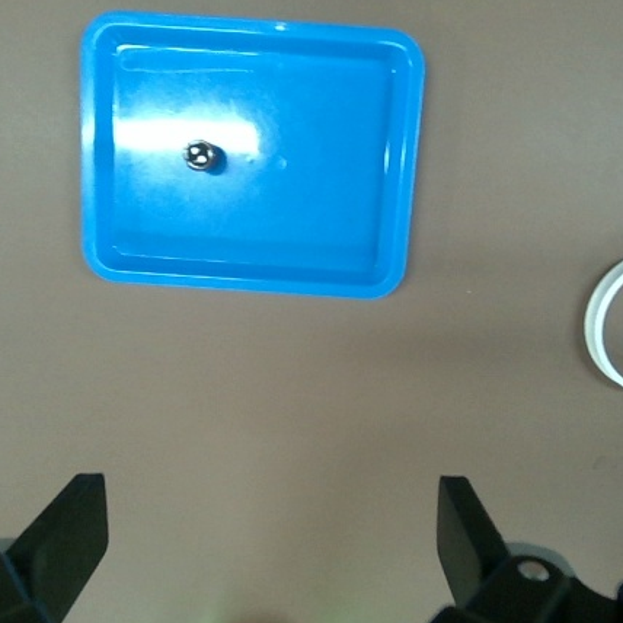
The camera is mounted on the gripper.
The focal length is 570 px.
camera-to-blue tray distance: 0.59 meters
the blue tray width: 0.33 meters
